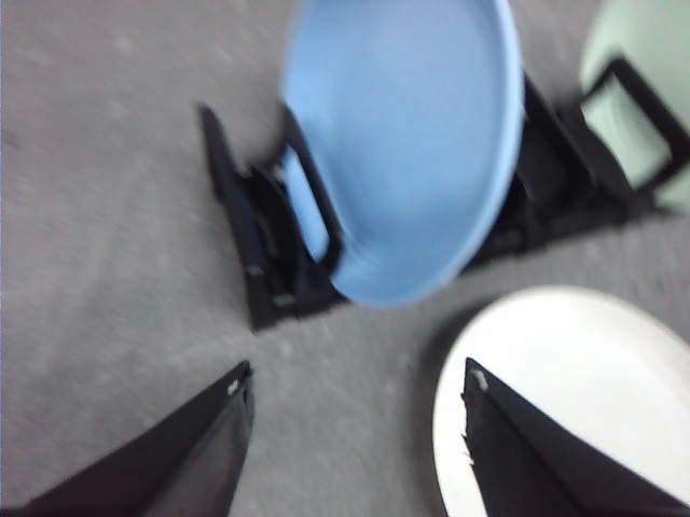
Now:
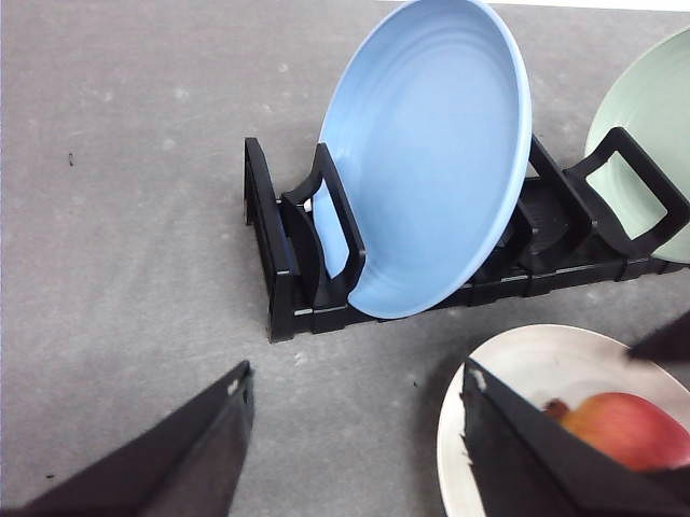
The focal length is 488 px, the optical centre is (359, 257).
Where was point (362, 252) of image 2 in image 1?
[340, 235]
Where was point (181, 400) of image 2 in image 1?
[163, 406]
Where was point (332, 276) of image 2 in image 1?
[312, 257]
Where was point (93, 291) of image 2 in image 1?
[54, 293]
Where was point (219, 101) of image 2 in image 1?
[171, 52]
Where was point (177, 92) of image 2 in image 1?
[121, 44]
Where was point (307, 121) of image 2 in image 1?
[273, 68]
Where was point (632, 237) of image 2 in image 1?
[633, 180]
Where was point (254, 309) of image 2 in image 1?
[233, 298]
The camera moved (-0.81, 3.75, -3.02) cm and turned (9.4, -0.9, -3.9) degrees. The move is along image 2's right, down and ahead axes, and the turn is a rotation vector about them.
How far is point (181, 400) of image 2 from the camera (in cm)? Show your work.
In image 1: (163, 406)
Lens distortion: small
With the camera's turn undone = (163, 406) rotated by (-9.4, 0.9, 3.9) degrees = (146, 483)
Parallax in y = 483 - 400 = 83 px
Pixels from centre = 483 - 257 = 226 px
Depth = (focal length * move down - pixels from centre * move ahead) / parallax = (488 * 3.75 - 226 * (-3.02)) / 83 = (1830 - (-682.52)) / 83 = 2512.52 / 83 = 30.3 cm
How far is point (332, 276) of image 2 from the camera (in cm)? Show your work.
In image 1: (312, 257)
Lens distortion: small
With the camera's turn undone = (312, 257) rotated by (-9.4, 0.9, 3.9) degrees = (317, 335)
Parallax in y = 335 - 276 = 59 px
Pixels from centre = 335 - 257 = 78 px
Depth = (focal length * move down - pixels from centre * move ahead) / parallax = (488 * 3.75 - 78 * (-3.02)) / 59 = (1830 - (-235.56)) / 59 = 2065.56 / 59 = 35.0 cm
